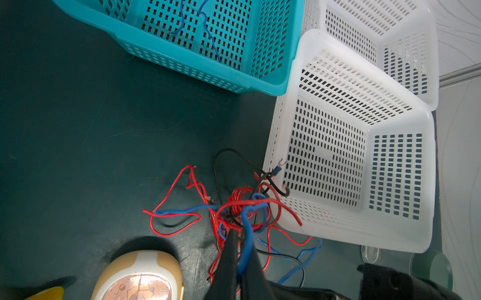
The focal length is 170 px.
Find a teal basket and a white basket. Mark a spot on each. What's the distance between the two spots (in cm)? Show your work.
Teal basket: pixel (254, 28), depth ≈ 32.8 cm
White basket: pixel (353, 127), depth ≈ 40.0 cm
Difference in the image plane ≈ 29.8 cm
Depth difference = 40.0 - 32.8 = 7.2 cm
Distance = √(difference in the image plane² + depth difference²) = √(29.8² + 7.2²) = 30.7 cm
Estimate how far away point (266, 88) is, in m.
0.21
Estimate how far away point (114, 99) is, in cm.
24.0
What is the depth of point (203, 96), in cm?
28.7
